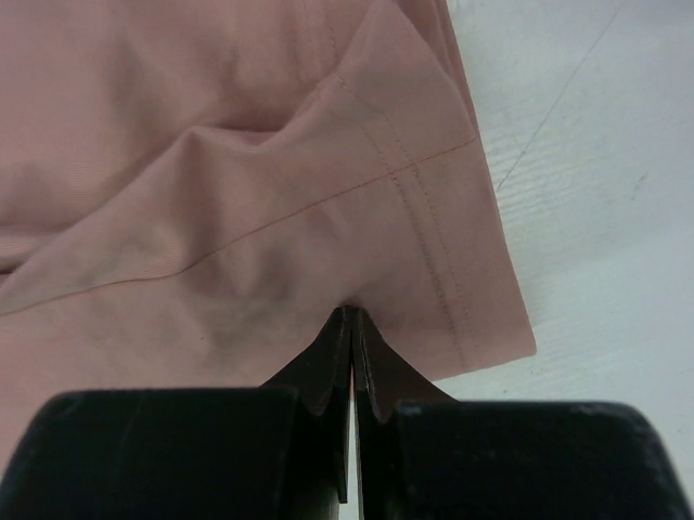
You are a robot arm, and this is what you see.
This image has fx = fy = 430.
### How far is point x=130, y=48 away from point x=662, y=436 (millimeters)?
251mm

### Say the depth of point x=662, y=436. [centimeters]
18.8cm

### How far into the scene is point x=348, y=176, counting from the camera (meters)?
0.131m

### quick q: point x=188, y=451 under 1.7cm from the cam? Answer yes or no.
no

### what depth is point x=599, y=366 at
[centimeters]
17.2cm

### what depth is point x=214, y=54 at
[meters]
0.117m

